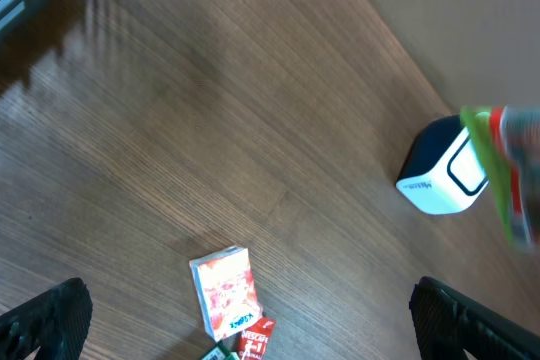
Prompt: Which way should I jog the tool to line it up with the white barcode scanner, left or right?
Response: Right

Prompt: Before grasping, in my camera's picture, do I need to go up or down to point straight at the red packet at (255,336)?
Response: Down

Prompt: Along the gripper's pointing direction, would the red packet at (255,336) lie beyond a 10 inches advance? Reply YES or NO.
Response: NO

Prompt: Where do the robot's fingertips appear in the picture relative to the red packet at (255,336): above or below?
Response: Above

